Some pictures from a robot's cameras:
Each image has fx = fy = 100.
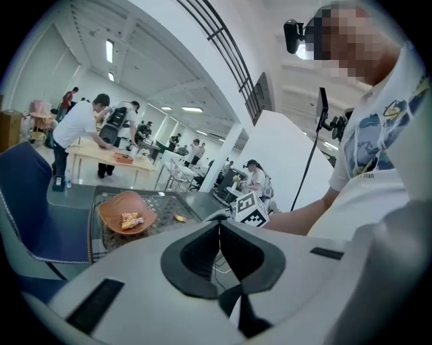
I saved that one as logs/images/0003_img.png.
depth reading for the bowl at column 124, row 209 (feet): 1.3
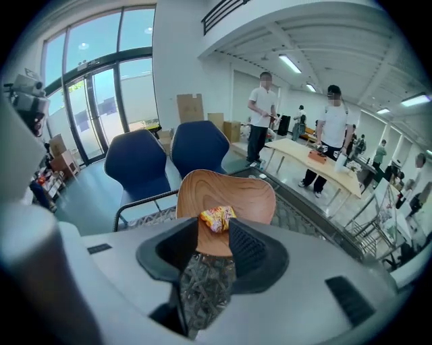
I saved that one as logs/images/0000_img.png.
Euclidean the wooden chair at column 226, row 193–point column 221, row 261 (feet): 0.6
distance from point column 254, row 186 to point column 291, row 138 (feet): 17.9
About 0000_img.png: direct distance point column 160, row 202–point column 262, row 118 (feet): 5.6
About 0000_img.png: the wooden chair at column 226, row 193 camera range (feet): 1.1
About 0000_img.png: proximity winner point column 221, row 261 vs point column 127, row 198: point column 221, row 261
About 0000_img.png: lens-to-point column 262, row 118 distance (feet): 4.6
